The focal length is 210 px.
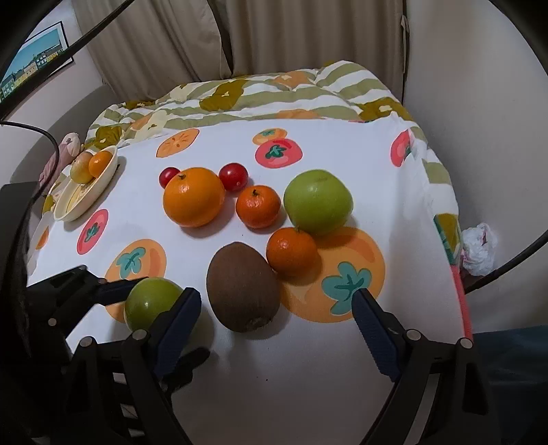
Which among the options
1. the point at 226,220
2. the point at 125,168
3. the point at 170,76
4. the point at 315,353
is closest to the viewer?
the point at 315,353

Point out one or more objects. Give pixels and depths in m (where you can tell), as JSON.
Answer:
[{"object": "mandarin", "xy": [292, 251], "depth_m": 0.140}, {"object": "kiwi", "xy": [242, 287], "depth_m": 0.124}, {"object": "tabletop", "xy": [308, 377], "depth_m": 0.117}, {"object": "apple", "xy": [151, 301], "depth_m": 0.114}, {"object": "bowl", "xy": [82, 199]}]

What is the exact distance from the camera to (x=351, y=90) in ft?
2.295

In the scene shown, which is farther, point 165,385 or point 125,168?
point 125,168

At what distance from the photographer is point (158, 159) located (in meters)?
0.296

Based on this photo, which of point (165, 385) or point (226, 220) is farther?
point (226, 220)

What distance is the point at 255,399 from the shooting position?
0.366 ft

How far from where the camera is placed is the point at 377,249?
15.9 centimetres

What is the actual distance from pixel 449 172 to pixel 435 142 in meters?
0.176

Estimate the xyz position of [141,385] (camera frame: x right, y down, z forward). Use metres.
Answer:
(-0.042, 0.048, 0.043)

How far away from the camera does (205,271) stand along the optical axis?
174mm

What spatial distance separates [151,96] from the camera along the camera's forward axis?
1172mm

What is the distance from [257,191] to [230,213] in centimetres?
4.6

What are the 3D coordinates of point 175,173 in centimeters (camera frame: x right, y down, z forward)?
(-11.9, -7.4, 22.7)

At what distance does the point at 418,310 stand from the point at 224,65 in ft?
4.366

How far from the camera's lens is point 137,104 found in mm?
1096

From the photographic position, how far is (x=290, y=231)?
14.7cm

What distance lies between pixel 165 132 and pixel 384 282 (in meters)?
0.945
